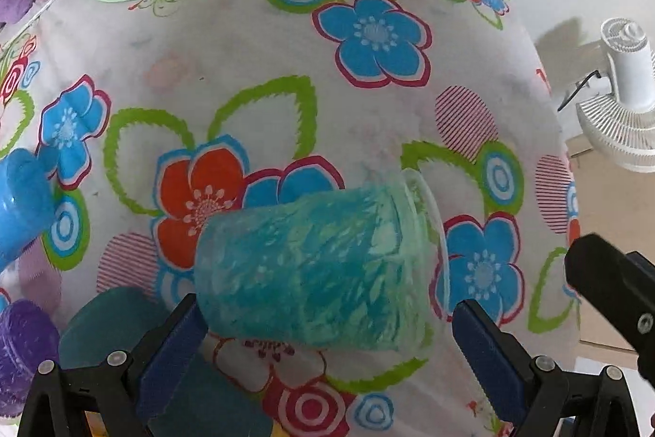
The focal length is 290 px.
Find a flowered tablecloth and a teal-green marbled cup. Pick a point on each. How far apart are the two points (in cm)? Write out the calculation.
Flowered tablecloth: pixel (239, 62), depth ≈ 15.3 cm
Teal-green marbled cup: pixel (321, 267), depth ≈ 8.7 cm
Offset across the image ≈ 11.8 cm
Depth offset = 15.3 − 8.7 = 6.6 cm
Distance = √(offset across the image² + depth offset²) = √(11.8² + 6.6²) = 13.5 cm
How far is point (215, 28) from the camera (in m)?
0.154
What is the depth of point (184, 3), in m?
0.153
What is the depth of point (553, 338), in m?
0.164
